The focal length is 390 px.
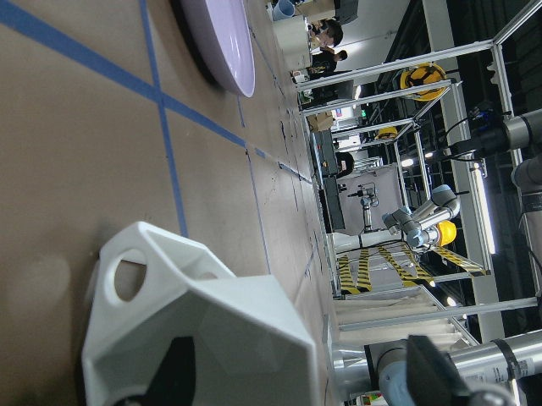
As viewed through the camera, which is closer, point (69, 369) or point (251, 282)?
point (69, 369)

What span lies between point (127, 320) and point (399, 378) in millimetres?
891

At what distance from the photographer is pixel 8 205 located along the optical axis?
0.11 metres

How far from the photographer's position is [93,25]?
0.18 meters

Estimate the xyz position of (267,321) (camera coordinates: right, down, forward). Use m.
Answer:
(-0.002, 0.038, 0.123)

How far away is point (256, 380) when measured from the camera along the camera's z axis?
0.13m

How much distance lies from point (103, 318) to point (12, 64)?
0.09 m

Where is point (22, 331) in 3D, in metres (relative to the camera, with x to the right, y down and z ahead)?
(-0.071, 0.036, 0.109)

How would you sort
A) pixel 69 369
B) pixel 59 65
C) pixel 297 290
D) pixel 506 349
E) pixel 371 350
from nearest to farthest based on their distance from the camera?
pixel 69 369 < pixel 59 65 < pixel 297 290 < pixel 506 349 < pixel 371 350

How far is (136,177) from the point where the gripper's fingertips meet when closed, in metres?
0.11

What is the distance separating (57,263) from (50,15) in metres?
0.09

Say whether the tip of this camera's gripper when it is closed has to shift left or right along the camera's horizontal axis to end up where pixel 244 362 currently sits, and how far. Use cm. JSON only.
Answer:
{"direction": "left", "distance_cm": 2.2}

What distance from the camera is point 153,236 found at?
6.24 inches

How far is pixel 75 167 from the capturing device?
0.14 m

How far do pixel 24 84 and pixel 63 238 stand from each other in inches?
2.05

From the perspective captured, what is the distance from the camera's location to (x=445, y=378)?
0.12 m

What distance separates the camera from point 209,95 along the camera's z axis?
1.139 feet

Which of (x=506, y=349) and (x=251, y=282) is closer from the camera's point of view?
(x=251, y=282)

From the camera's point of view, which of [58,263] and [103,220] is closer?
[58,263]

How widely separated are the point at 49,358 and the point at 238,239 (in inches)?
9.65

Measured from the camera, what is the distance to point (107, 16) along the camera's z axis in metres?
0.19

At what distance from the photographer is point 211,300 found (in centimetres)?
12.3

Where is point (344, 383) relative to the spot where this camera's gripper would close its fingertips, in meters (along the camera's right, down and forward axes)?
(0.164, 0.401, 0.831)

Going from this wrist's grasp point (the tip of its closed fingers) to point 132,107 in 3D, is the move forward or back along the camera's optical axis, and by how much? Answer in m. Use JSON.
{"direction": "forward", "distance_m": 0.039}

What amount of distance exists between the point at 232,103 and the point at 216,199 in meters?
0.17

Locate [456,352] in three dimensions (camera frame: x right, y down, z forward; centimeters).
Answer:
(41.7, 34.5, 89.9)

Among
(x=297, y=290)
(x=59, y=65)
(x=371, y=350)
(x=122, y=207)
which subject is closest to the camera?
(x=59, y=65)
